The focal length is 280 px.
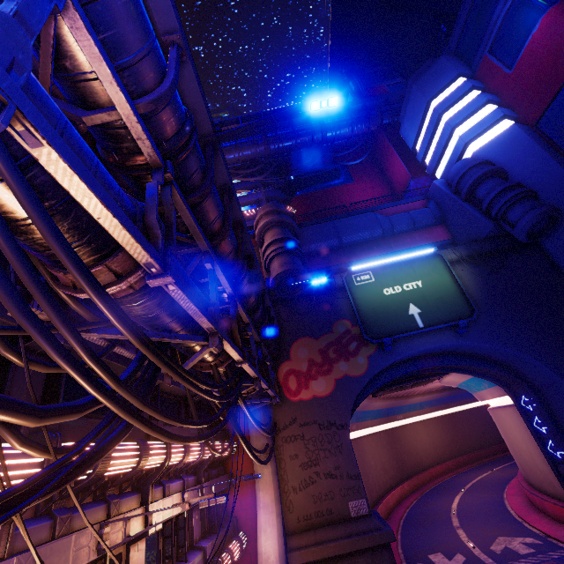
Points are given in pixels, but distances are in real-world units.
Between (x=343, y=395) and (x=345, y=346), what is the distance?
3095mm

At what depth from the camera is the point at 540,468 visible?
69.9 ft

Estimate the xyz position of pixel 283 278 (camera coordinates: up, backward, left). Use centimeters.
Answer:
(20, -1791, -8)

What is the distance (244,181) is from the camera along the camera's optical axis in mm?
42000

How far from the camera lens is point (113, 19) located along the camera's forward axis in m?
3.68

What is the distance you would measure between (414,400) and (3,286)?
53.3m

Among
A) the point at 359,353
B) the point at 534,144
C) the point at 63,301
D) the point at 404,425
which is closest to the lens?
the point at 63,301

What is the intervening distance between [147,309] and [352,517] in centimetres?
1649

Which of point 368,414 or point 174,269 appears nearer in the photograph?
point 174,269

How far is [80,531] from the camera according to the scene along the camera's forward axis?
6438mm

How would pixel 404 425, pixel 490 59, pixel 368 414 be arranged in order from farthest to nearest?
pixel 404 425
pixel 368 414
pixel 490 59

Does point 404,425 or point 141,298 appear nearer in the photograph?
point 141,298

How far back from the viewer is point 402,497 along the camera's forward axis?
35281 mm

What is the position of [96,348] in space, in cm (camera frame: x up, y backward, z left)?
(-197, -834, 548)

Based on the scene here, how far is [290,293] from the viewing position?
18.8m

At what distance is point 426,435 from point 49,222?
57336 millimetres

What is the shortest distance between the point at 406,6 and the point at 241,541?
77058 millimetres

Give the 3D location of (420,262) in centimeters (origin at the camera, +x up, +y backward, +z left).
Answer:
(147, -2088, -1027)

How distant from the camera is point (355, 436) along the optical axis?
113 feet

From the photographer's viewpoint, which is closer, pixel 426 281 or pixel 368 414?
pixel 426 281

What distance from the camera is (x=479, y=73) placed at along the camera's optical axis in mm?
26797

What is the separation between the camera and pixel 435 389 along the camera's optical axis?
1887 inches

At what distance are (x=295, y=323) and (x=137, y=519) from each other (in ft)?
44.5
